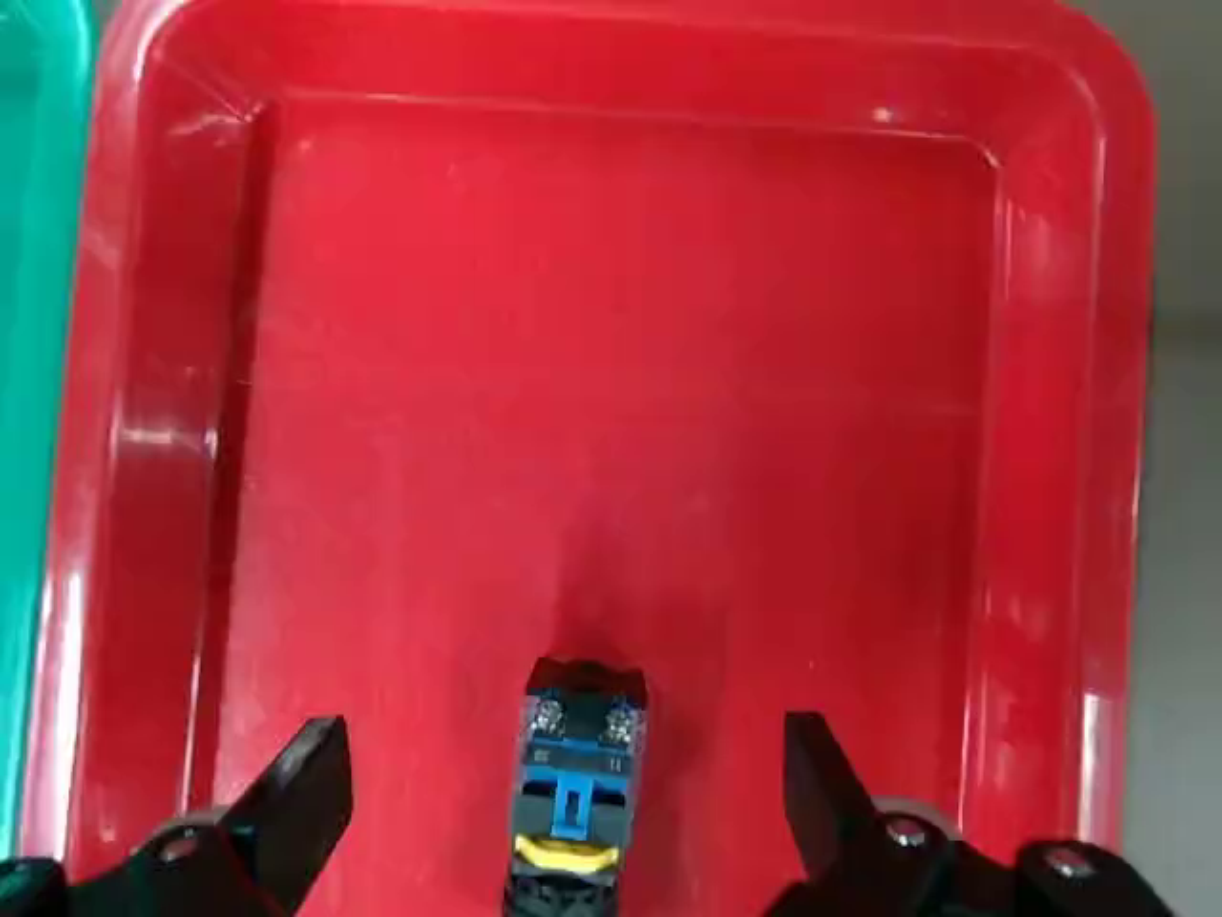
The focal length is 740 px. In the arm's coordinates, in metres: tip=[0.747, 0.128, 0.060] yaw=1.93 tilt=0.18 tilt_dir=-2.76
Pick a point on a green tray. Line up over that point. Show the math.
Green tray: at (48, 37)
Spot straight below the gripper: (578, 696)
Offset right in the image ≈ -0.134 m
Offset up in the image ≈ 0.165 m
Image right, in the arm's axes = (cos(yaw), sin(yaw)) = (cos(1.93), sin(1.93)) = (-0.352, 0.936)
Image up, in the arm's axes = (-sin(yaw), cos(yaw)) = (-0.936, -0.352)
Move = offset right * image right + offset up * image up = -0.134 * (-0.352, 0.936) + 0.165 * (-0.936, -0.352) = (-0.107, -0.184) m
New position = tip + move = (0.747, 0.128) + (-0.107, -0.184) = (0.640, -0.056) m
Length of the move = sqrt((-0.107)^2 + (-0.184)^2) = 0.213 m
Already lined up (within 0.02 m)? 0.213 >= 0.02, so no
